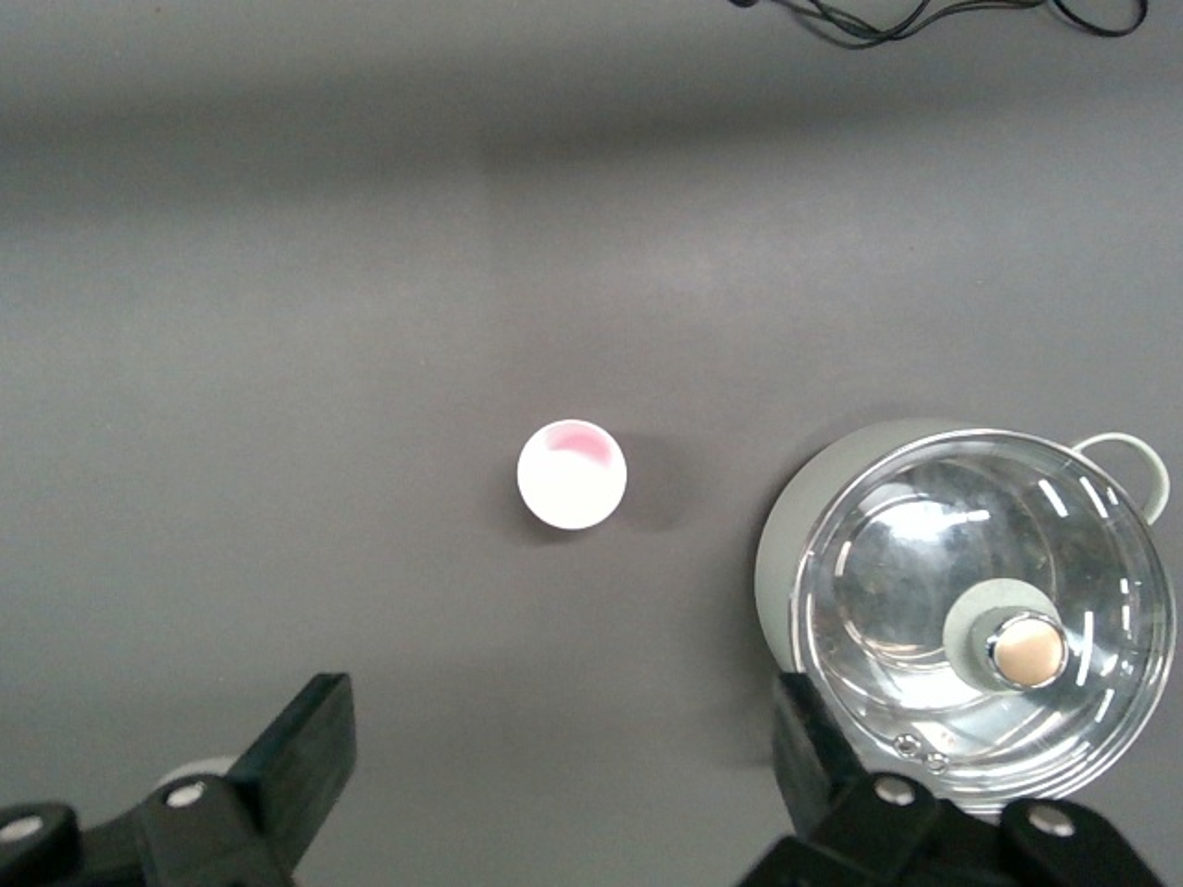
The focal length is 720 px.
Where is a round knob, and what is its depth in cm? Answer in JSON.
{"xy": [1028, 645], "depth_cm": 39.2}
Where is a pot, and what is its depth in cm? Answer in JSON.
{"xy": [995, 546], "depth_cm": 52.9}
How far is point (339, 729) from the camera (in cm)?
14.6
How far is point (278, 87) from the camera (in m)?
0.58
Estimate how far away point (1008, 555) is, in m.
0.53
